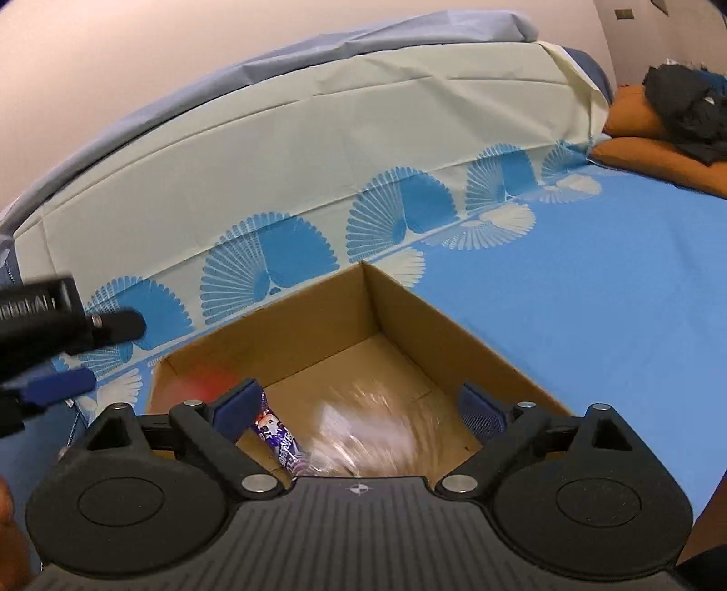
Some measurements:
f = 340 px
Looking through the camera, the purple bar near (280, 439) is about 288 mm away.
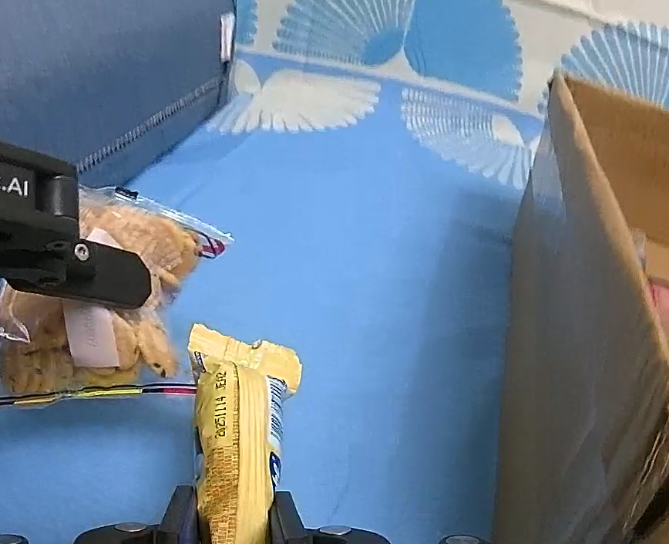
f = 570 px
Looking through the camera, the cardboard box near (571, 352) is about 202 mm away.
